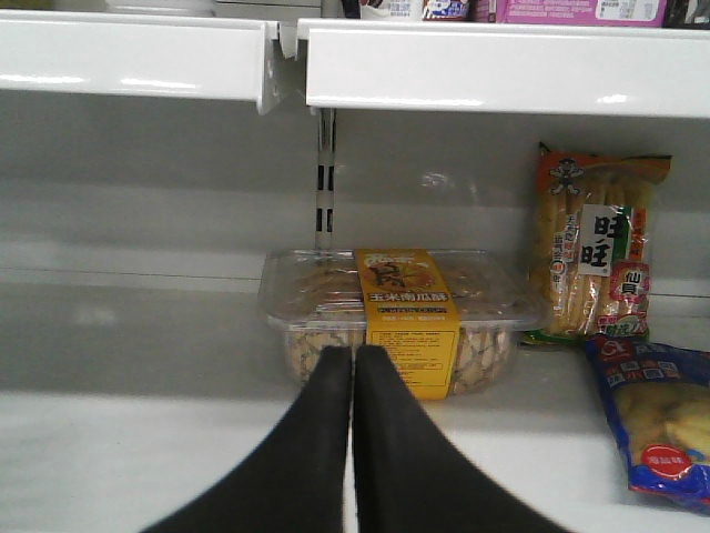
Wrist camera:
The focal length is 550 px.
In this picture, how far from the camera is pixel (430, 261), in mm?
518 mm.
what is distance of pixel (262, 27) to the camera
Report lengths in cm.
22.1 cm.
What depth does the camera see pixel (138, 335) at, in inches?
21.9 in.
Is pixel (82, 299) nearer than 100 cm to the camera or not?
Yes.
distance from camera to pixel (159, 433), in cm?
42.6 cm.
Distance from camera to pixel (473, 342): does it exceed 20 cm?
Yes.
